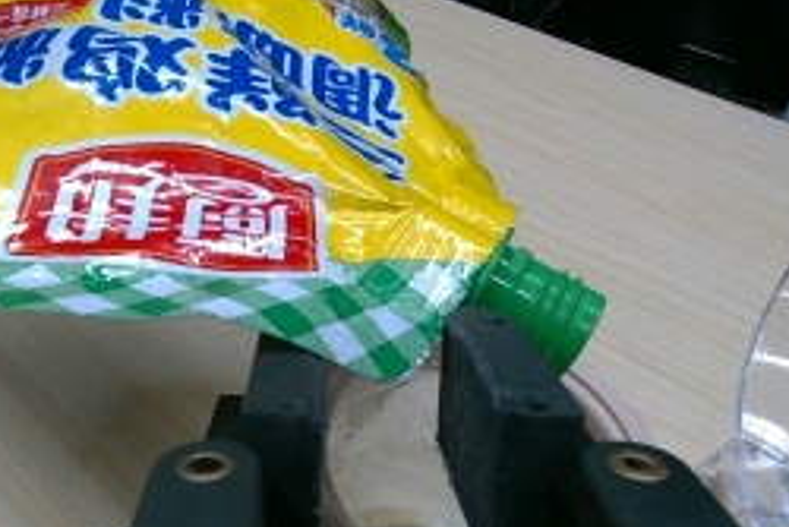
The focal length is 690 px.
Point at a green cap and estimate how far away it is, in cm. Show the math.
Location: (522, 291)
Endpoints: (491, 262), (587, 339)
Apparent size = sqrt((587 - 491)^2 + (339 - 262)^2) = 123 px
Real size: about 1.9 cm
Distance = focal length * real size / apparent size = 690 * 1.9 / 123 = 10.7 cm
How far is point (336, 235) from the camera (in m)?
0.118
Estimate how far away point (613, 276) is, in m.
0.336
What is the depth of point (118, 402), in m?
0.256
